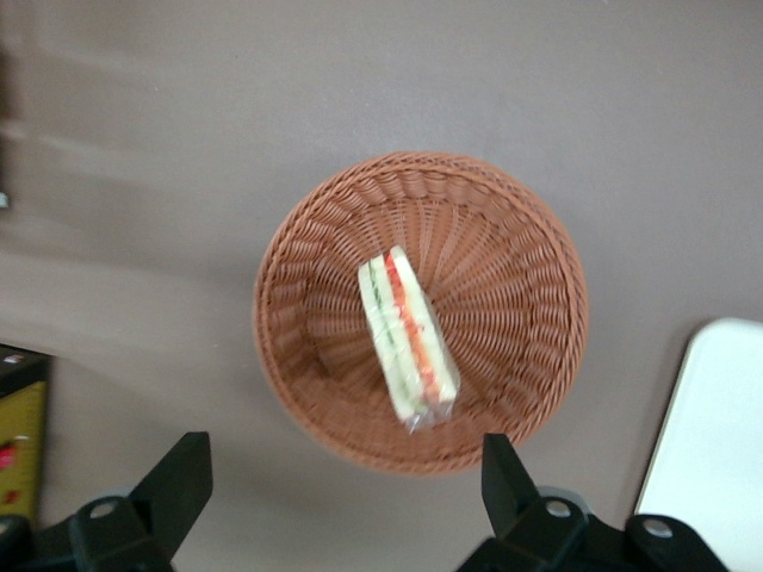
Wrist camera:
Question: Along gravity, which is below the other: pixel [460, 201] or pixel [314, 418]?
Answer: pixel [460, 201]

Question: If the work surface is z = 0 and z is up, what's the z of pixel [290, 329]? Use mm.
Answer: 28

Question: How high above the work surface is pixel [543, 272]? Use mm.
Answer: 34

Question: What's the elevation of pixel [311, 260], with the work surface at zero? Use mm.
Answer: 17

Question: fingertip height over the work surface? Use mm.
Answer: 299

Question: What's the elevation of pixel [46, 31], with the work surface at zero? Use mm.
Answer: 0

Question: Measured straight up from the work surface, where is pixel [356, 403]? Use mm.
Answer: 18

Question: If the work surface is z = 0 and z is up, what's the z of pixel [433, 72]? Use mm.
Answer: 0

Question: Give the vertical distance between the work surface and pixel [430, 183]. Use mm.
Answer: 37

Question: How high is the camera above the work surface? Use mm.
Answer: 450

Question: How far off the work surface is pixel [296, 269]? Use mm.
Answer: 29

